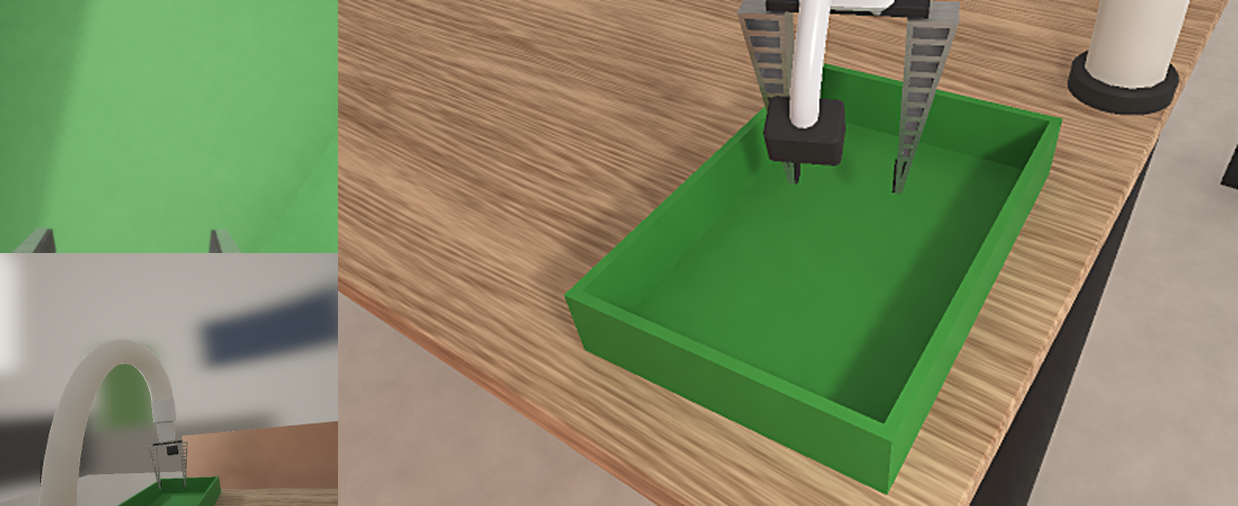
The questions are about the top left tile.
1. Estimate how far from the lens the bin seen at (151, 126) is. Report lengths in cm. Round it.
14
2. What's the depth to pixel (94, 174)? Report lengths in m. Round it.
0.15
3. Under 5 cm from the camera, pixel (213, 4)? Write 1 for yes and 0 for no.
0
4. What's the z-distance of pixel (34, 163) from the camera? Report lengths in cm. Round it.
15
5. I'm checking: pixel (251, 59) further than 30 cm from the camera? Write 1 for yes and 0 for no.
0
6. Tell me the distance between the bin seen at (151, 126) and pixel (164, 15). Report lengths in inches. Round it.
2
